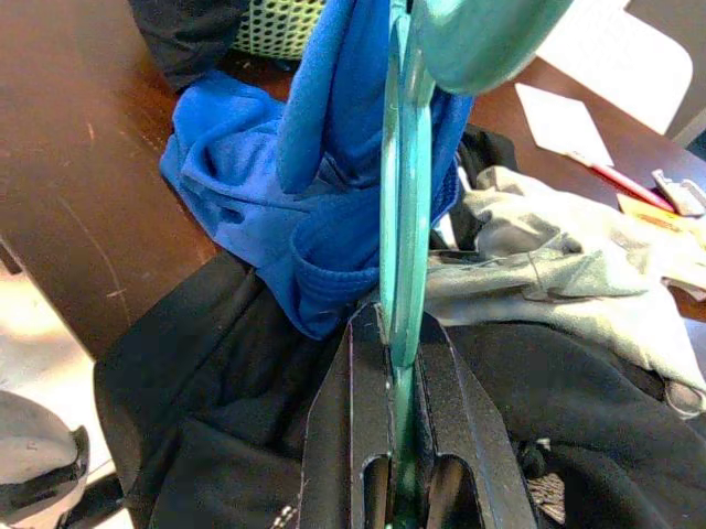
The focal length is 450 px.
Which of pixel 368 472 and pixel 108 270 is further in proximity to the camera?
pixel 108 270

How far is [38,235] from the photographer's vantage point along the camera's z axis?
27.1 centimetres

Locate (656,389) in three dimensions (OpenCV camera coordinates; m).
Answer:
(0.146, 0.063, 0.213)

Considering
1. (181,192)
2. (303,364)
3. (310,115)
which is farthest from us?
(181,192)

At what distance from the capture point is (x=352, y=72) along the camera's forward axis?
0.16m

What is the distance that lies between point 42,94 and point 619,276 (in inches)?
16.02

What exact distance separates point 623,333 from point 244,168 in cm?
23.7

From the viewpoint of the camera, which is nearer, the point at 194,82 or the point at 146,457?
the point at 146,457

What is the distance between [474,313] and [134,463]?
17.7 centimetres

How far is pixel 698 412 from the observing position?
0.21 meters

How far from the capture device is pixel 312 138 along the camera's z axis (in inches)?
7.43

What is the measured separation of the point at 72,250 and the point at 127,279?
0.04 meters

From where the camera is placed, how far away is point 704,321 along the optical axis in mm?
378

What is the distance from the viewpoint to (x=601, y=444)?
7.14 inches

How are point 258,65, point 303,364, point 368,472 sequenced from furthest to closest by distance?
1. point 258,65
2. point 303,364
3. point 368,472

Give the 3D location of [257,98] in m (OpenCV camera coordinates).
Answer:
(-0.078, -0.133, 0.371)

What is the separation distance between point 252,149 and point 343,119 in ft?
0.46

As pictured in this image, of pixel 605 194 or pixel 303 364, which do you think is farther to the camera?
pixel 605 194

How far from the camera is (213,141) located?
1.062ft

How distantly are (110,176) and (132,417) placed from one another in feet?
0.58

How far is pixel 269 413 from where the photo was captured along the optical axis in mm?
224

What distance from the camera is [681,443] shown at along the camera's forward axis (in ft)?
0.61

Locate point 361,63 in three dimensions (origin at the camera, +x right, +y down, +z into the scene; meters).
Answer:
(0.003, -0.068, 0.154)
